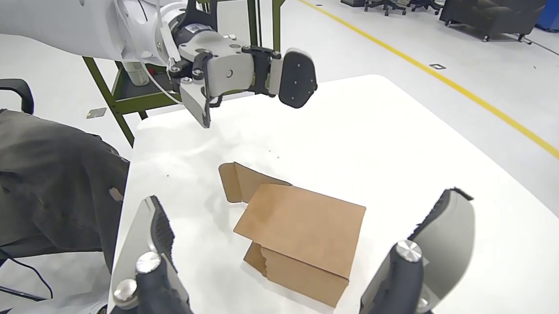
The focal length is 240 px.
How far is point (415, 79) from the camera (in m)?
2.02
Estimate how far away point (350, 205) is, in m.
0.24
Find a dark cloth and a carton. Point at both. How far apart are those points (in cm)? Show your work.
Dark cloth: pixel (42, 187), depth ≈ 42.7 cm
Carton: pixel (305, 225), depth ≈ 22.9 cm
Offset in the image plane ≈ 48.4 cm
Depth offset = 42.7 − 22.9 = 19.8 cm
Distance = √(offset in the image plane² + depth offset²) = √(48.4² + 19.8²) = 52.3 cm
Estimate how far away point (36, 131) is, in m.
0.44
